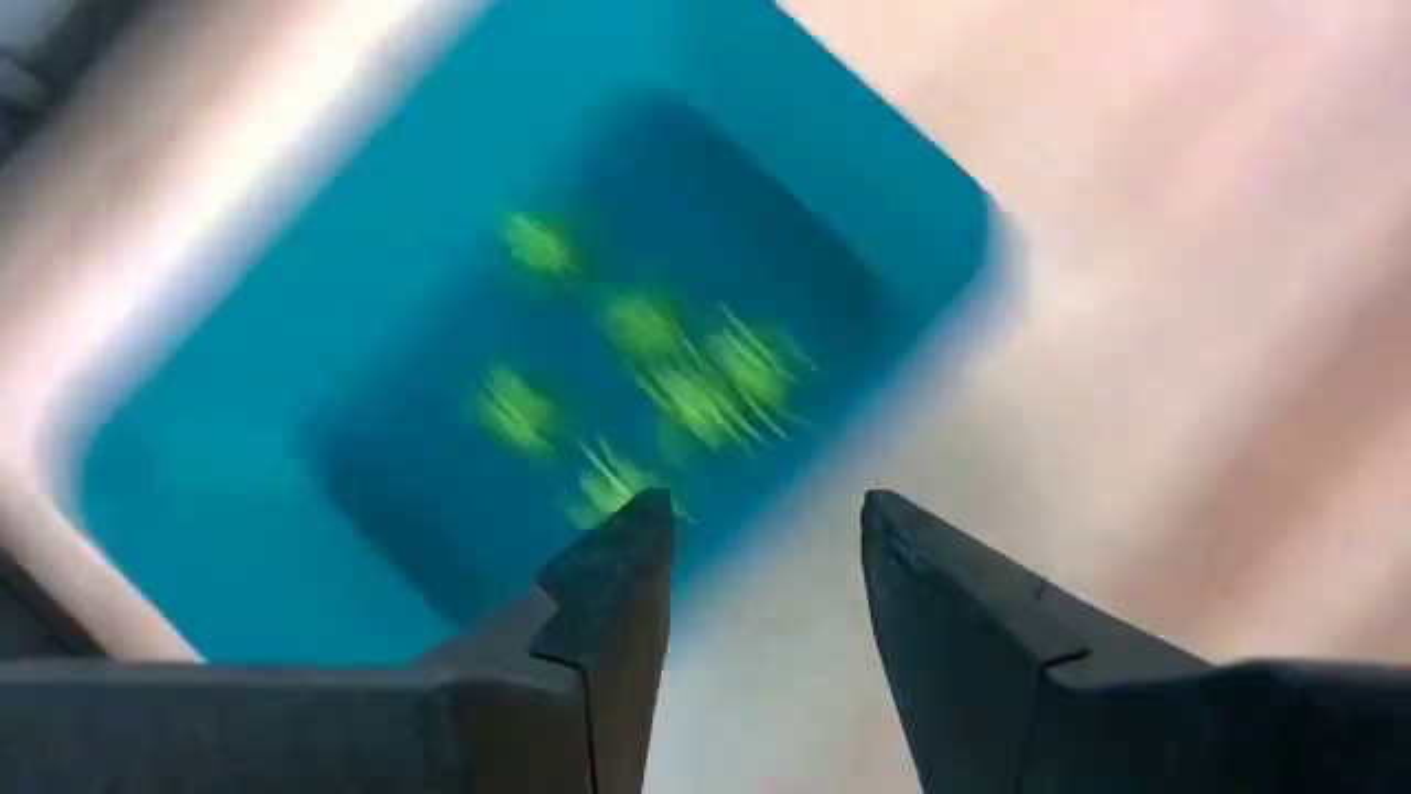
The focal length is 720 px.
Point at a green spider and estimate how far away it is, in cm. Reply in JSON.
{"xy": [521, 417], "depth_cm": 21.6}
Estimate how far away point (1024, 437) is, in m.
0.205
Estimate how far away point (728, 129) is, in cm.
21.2
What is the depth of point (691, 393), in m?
0.213
